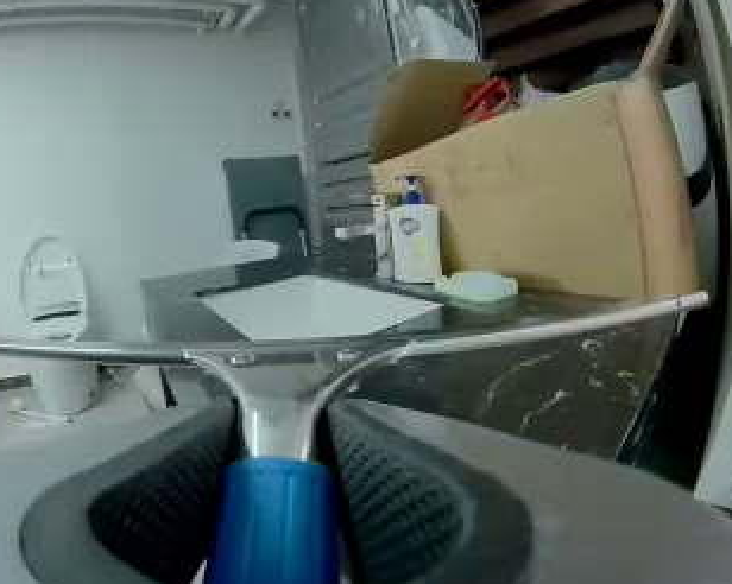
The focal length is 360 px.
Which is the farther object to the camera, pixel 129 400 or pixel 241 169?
pixel 241 169

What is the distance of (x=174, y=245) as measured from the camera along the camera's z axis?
7.618ft

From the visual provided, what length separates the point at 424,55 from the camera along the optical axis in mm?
1025

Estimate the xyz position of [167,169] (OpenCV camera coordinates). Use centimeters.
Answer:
(-141.5, -86.1, 220.9)

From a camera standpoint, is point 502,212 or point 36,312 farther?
point 36,312

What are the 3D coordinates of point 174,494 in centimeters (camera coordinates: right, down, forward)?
(-4.2, 5.0, 7.4)

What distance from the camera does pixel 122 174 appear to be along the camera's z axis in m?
2.001

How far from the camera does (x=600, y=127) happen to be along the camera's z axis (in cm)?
41.2

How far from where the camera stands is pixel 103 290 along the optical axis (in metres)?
2.034

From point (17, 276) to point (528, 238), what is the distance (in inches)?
106.32

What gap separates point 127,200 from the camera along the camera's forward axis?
2.053m

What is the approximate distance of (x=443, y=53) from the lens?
103.2 cm

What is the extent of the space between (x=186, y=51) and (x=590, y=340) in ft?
9.954

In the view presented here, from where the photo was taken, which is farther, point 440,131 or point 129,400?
point 129,400

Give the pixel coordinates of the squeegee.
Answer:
(267,561)

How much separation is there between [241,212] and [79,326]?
1380mm

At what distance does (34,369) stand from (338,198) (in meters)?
1.917

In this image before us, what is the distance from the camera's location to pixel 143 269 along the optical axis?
219.8 centimetres
